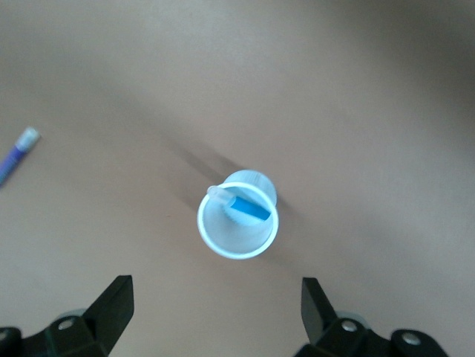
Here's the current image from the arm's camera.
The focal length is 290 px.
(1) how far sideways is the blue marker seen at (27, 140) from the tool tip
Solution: About 30.8 centimetres left.
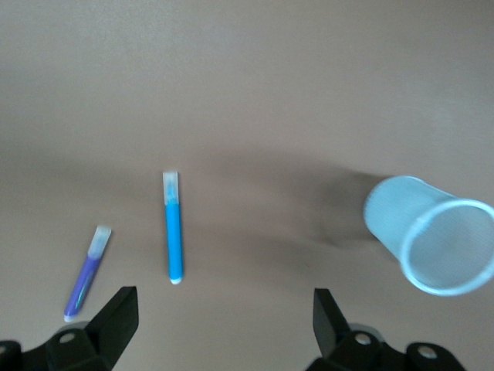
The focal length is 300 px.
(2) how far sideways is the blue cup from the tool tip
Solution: About 22.0 centimetres right.
